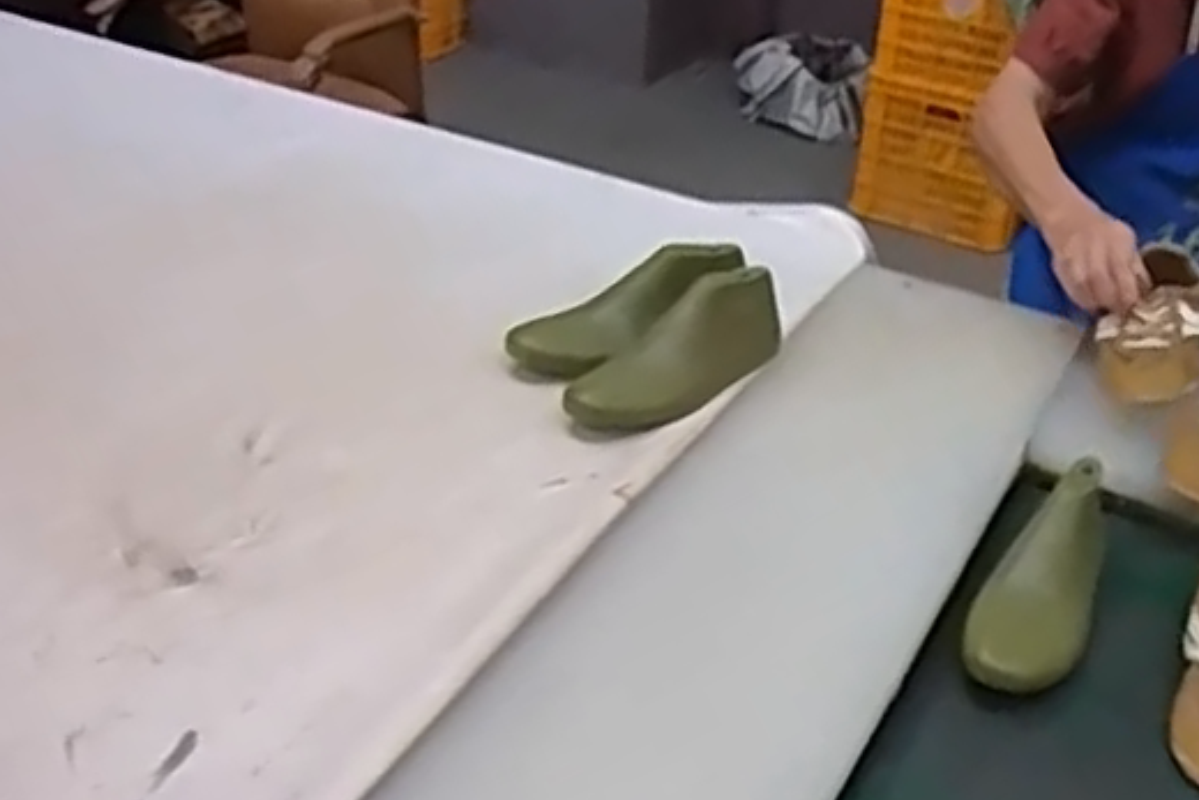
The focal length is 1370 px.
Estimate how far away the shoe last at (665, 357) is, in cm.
117.6
